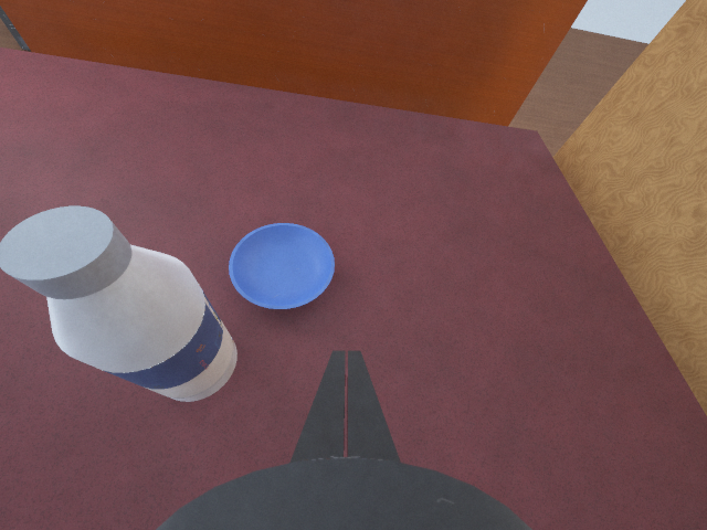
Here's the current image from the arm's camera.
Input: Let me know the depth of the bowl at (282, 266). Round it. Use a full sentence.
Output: The distance from the camera to the bowl at (282, 266) is 0.27 meters.
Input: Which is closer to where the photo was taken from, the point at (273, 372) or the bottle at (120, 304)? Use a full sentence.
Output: Of the two, the point at (273, 372) and the bottle at (120, 304), the one nearest the camera is the bottle at (120, 304).
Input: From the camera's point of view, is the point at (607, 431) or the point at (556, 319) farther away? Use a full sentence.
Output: Of the point at (556, 319) and the point at (607, 431), the more distant from the viewpoint is the point at (556, 319).
